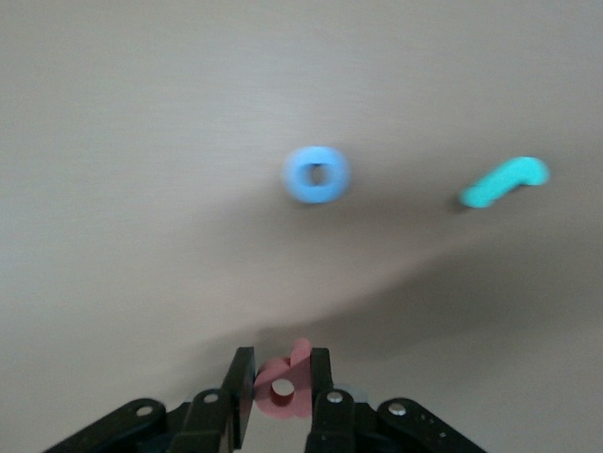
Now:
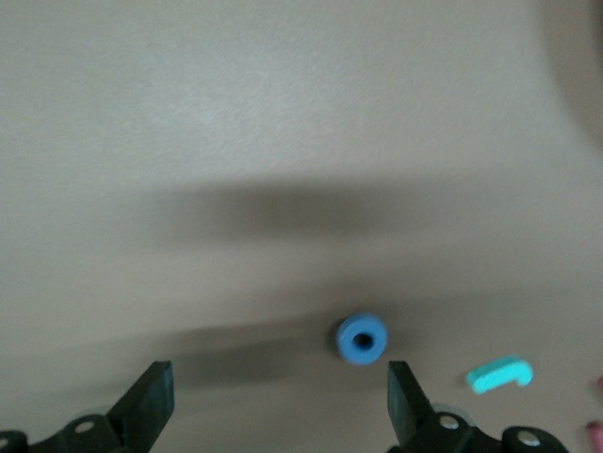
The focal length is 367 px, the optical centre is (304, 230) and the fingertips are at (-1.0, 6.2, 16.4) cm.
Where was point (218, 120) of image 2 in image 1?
out of view
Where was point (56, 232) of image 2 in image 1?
out of view
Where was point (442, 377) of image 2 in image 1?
[429, 201]
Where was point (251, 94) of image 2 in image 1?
out of view
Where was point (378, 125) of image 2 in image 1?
out of view
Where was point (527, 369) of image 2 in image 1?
[536, 166]
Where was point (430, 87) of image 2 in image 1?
out of view
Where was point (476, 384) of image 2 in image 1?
[473, 200]
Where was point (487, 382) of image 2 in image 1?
[486, 194]
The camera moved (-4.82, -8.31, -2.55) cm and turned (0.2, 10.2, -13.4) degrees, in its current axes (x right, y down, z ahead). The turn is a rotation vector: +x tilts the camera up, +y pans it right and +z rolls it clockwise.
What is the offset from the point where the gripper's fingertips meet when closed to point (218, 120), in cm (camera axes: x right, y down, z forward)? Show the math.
Match in image 1: out of view, so can't triangulate
Estimated depth: about 16.9 cm
Right of the camera = (x - centre x) * depth / focal length = (218 - 304) * 16.9 / 367 = -4.0 cm
Down from the camera = (y - centre y) * depth / focal length = (120 - 230) * 16.9 / 367 = -5.1 cm
From the fingertips = (right, down, depth) - fingertips = (-4.0, -5.1, 16.9) - (-1.0, 6.2, 16.4) = (-3.0, -11.3, 0.5) cm
Between the fingers? no
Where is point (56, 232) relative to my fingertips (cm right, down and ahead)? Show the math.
Match in image 1: out of view, so can't triangulate
Estimated depth: about 17.2 cm
Right of the camera: about -11.8 cm
Down from the camera: about 0.1 cm
From the fingertips = (right, down, depth) - fingertips = (-11.8, 0.1, 17.2) - (-1.0, 6.2, 16.4) = (-10.8, -6.1, 0.8) cm
Between the fingers? no
